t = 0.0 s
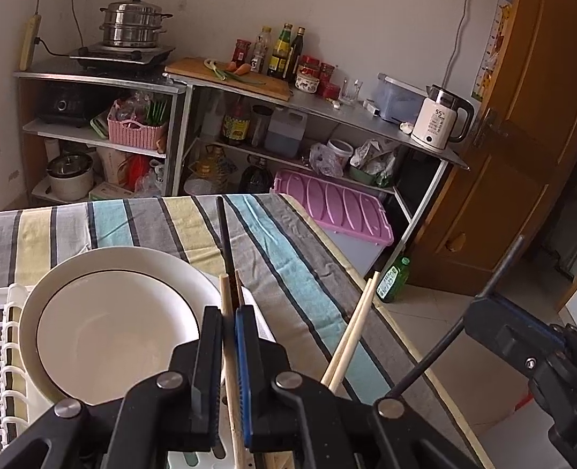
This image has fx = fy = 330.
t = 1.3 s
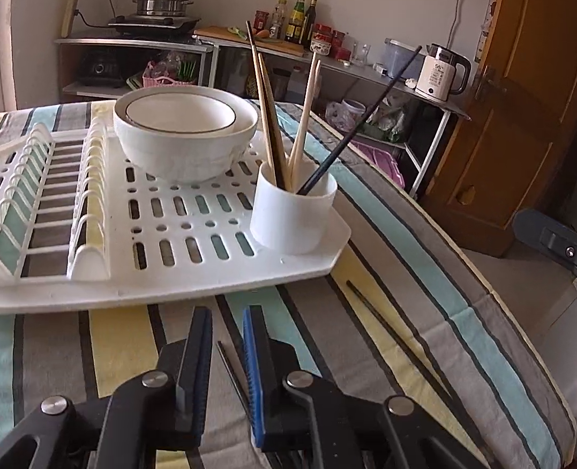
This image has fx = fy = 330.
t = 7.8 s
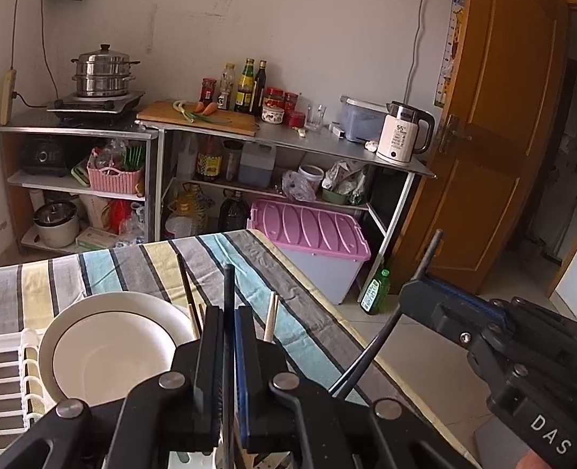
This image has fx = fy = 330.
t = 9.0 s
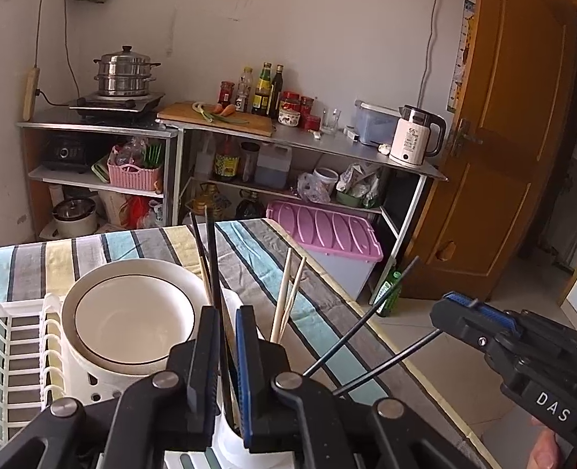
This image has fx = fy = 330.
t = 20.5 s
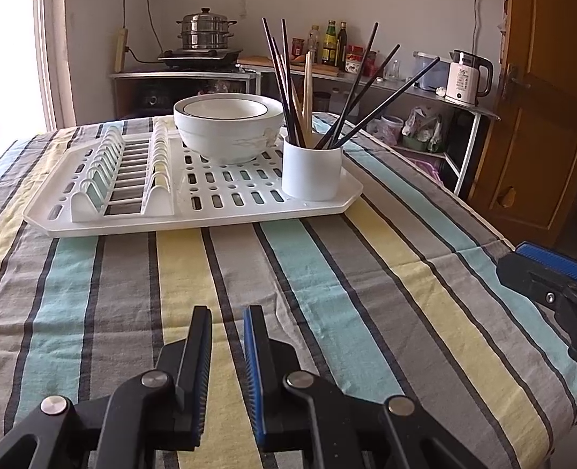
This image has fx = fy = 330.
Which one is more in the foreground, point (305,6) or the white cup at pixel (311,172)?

The white cup at pixel (311,172).

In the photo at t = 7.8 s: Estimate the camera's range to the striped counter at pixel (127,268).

About 0.45 meters.

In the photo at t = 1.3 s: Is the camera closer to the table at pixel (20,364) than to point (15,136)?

Yep.

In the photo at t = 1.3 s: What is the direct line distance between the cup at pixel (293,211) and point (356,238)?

About 0.12 meters.

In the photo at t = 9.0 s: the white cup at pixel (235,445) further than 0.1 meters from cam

Yep.

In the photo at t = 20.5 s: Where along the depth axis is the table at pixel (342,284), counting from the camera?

About 0.28 meters.

